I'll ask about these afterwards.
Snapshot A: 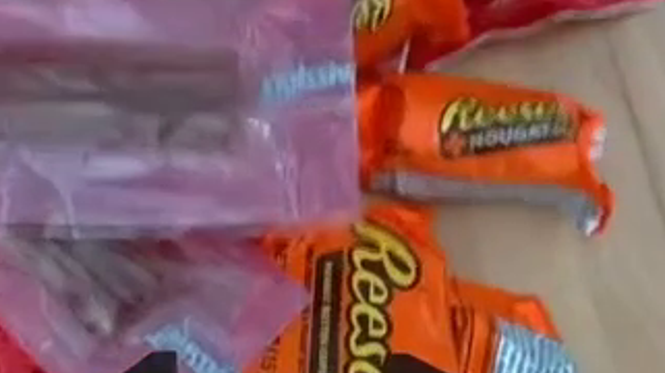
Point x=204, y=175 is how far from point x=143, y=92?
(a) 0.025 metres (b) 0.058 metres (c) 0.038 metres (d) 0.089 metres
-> (a)
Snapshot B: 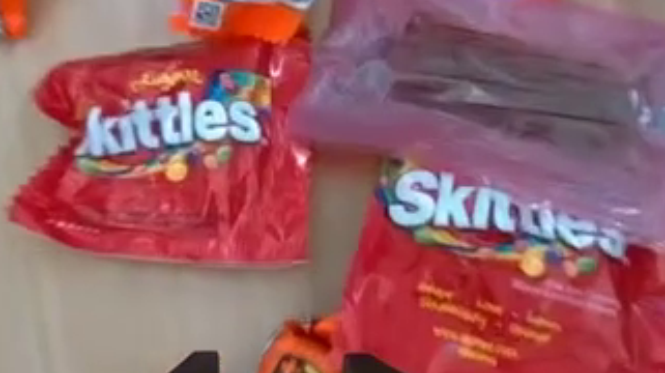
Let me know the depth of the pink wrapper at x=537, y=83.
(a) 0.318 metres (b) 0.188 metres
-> (b)
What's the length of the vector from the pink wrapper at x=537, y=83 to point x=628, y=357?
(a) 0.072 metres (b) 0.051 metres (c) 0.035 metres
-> (a)
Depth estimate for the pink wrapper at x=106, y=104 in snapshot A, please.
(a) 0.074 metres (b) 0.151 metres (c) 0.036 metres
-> (b)
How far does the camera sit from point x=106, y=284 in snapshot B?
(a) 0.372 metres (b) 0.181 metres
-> (b)
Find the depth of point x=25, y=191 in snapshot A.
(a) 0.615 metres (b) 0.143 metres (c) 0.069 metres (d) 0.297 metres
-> (b)
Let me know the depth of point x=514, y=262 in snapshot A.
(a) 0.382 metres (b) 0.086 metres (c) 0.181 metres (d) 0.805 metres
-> (c)
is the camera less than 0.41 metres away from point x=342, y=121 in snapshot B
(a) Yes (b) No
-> (a)
